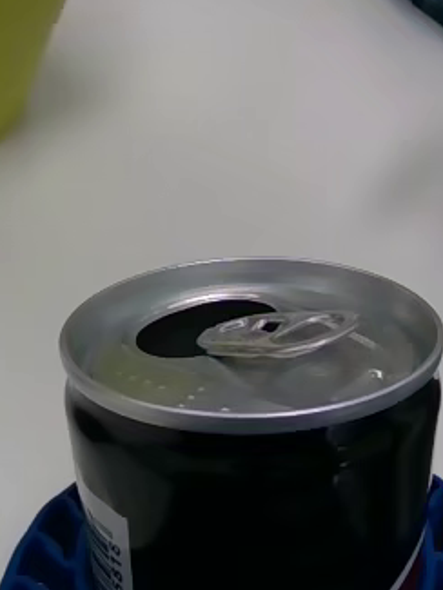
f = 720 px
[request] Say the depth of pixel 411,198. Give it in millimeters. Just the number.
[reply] 526
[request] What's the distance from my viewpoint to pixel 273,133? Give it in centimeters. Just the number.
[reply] 50.4
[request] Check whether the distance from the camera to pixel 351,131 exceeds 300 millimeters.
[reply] yes
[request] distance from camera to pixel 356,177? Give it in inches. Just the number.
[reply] 20.2
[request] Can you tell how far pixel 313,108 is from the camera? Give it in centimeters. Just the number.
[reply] 54.0
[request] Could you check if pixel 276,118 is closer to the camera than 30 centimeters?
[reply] no
